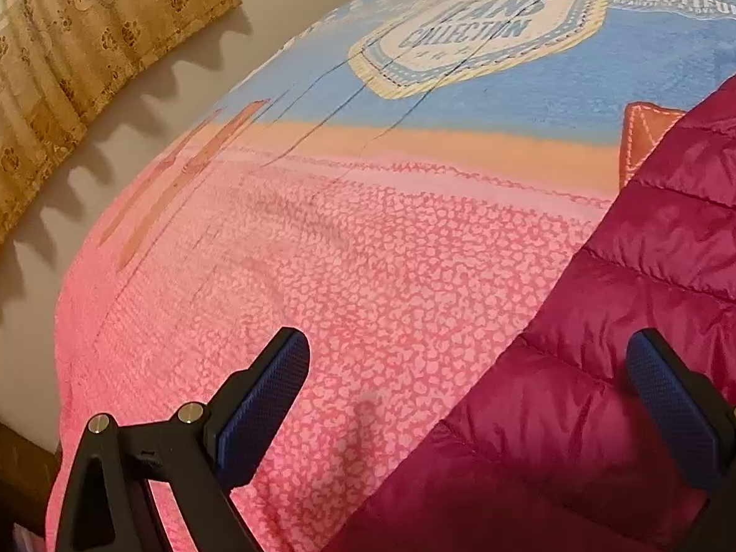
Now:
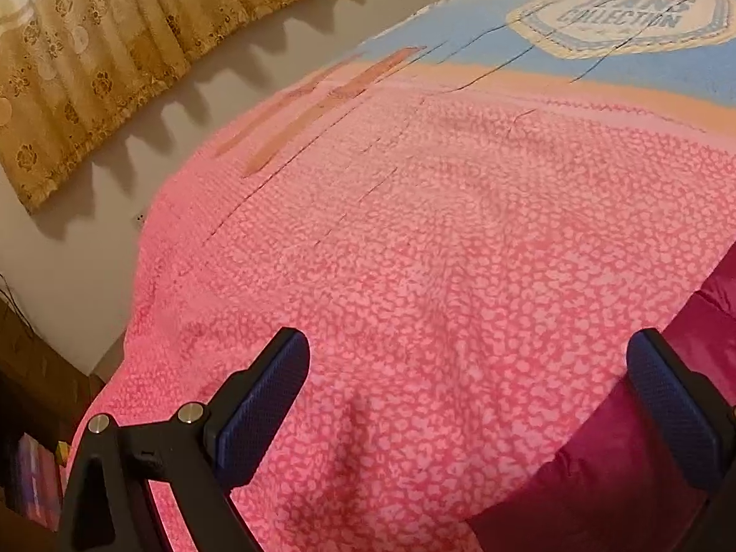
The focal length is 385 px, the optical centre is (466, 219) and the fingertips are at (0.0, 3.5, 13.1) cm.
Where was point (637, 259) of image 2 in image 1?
[398, 372]
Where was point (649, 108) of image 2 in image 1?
[452, 163]
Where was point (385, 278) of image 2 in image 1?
[204, 388]
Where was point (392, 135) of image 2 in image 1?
[218, 223]
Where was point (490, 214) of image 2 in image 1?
[278, 320]
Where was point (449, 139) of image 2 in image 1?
[261, 225]
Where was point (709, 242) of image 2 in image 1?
[485, 343]
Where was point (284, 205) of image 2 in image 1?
[142, 305]
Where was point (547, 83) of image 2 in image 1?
[361, 139]
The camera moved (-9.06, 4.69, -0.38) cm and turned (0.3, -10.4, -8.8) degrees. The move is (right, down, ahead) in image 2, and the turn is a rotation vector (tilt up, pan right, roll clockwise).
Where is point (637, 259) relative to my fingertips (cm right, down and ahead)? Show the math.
Same point in image 1: (398, 372)
Lens distortion: too large to triangulate
Depth by eye ≈ 16.6 cm
Right of the camera ≈ 8.0 cm
Down from the camera ≈ 1.9 cm
Offset = (right, down, depth) - fingertips = (8.0, 1.9, 16.6) - (0.0, 3.5, 13.1) = (8.0, -1.6, 3.5) cm
Between the fingers? no
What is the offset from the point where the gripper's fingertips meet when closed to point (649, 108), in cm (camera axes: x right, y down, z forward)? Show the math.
Same point in image 1: (452, 163)
Lens distortion: too large to triangulate
Depth by eye ≈ 25.2 cm
Right of the camera ≈ 13.5 cm
Down from the camera ≈ -8.2 cm
Offset = (right, down, depth) - fingertips = (13.5, -8.2, 25.2) - (0.0, 3.5, 13.1) = (13.5, -11.7, 12.1) cm
Between the fingers? no
